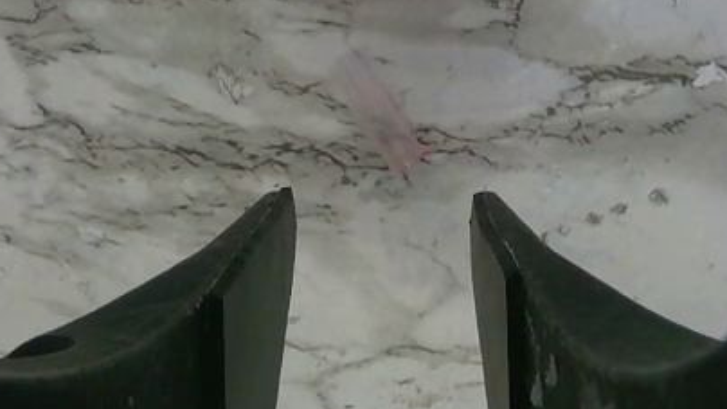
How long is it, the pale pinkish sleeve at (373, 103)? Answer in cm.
4 cm
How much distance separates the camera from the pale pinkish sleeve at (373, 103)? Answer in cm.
19 cm
